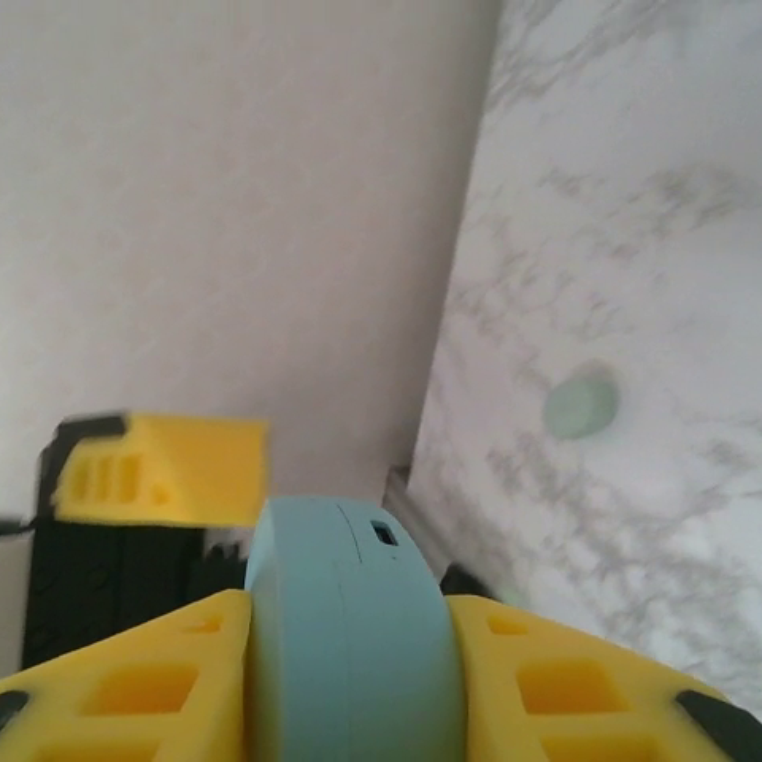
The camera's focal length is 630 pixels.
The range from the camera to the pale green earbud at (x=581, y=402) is 46 cm.
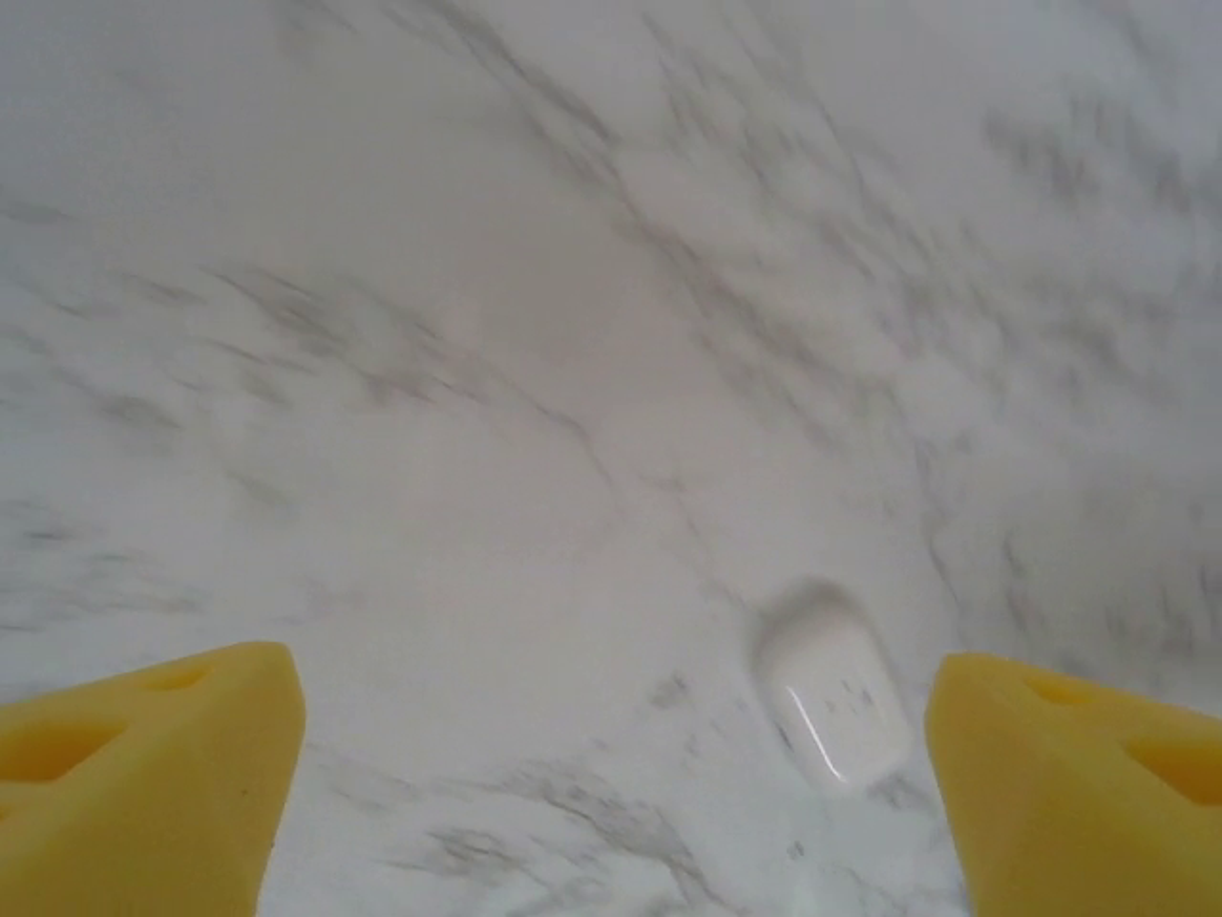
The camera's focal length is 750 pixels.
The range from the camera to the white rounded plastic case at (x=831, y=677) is 27 cm.
